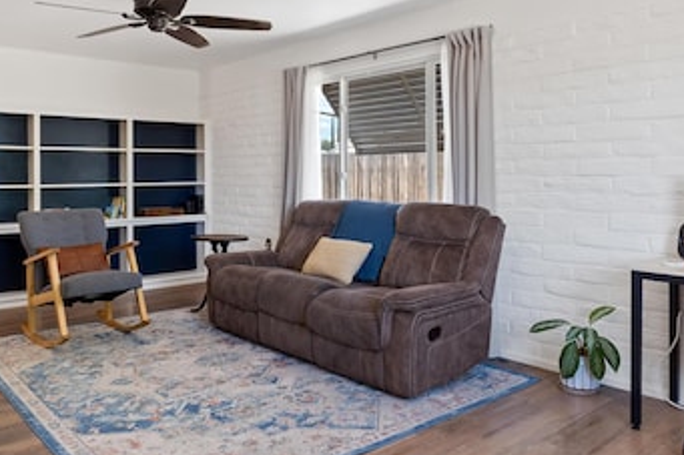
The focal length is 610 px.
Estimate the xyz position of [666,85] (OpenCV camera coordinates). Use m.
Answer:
(1.70, -0.75, 3.24)

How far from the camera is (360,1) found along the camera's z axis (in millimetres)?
4130

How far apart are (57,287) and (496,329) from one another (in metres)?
2.96

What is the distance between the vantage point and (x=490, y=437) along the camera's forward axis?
9.43 feet

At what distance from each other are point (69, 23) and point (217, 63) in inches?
77.0

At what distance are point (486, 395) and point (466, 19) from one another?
2.42m

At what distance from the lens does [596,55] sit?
3.50 meters

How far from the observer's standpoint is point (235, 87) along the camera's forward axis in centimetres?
626

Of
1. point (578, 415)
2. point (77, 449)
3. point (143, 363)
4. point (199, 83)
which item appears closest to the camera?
point (77, 449)

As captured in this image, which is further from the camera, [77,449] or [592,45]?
[592,45]

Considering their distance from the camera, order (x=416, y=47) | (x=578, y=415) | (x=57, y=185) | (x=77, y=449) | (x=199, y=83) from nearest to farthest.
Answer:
(x=77, y=449)
(x=578, y=415)
(x=416, y=47)
(x=57, y=185)
(x=199, y=83)

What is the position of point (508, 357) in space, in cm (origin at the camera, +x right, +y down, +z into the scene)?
(106, 82, 406)

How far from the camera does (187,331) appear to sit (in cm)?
455

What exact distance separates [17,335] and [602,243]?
4.00 metres

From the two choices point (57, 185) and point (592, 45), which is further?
point (57, 185)

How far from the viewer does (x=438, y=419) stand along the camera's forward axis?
3057mm

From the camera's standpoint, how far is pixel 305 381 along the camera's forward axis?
3.51 metres

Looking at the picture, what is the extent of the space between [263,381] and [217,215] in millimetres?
3396

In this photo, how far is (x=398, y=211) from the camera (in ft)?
14.2

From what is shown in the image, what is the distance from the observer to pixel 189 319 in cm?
490

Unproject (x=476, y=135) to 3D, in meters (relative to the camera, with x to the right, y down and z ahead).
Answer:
(0.88, -0.62, 4.05)

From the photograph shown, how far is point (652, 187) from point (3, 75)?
5310 millimetres

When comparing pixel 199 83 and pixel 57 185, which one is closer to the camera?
pixel 57 185
